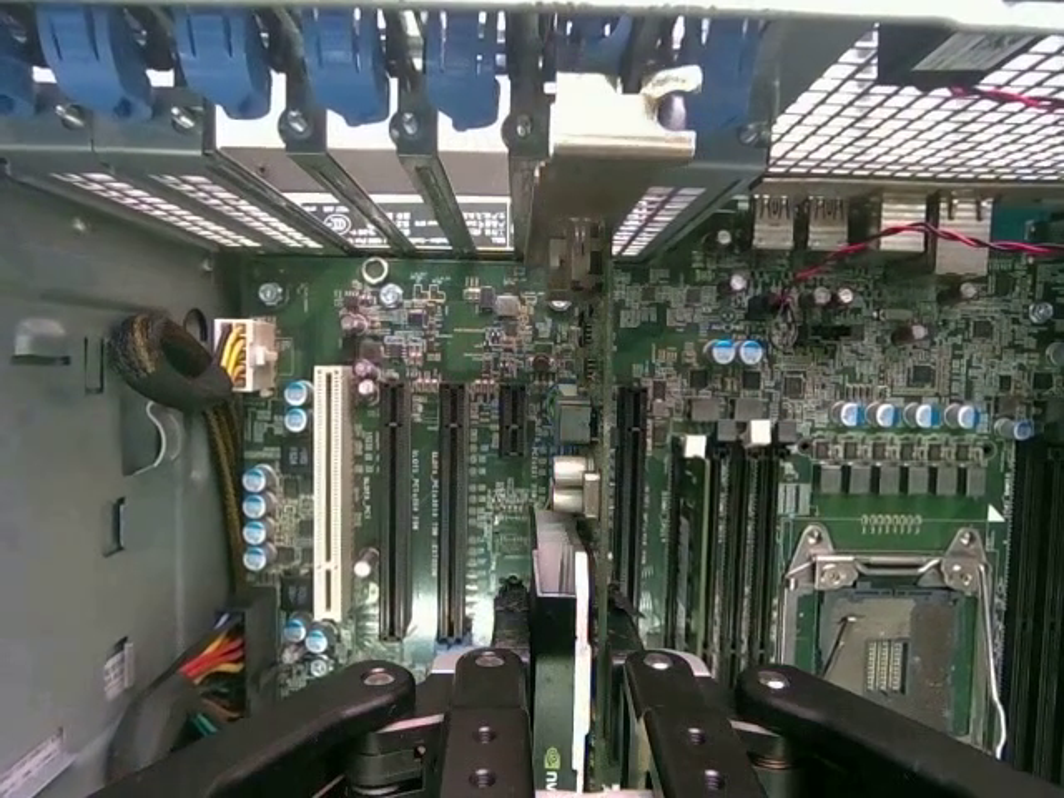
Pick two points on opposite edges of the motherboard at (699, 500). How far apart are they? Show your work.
Actual size ≈ 27.1 cm
Edge pixels: (245, 509), (1013, 495)
Size in the image = √((1013 - 245)² + (509 - 495)²) = 768 px
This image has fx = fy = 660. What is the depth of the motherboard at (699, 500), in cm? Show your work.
Depth = focal length · actual size / size in the image = 660 · 27.1 / 768 = 23.3 cm
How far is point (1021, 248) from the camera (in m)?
0.220
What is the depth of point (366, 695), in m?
0.094
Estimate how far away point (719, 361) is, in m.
0.220
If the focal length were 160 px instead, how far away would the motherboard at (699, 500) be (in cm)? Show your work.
Depth = focal length · actual size / size in the image = 160 · 27.1 / 768 = 5.6 cm
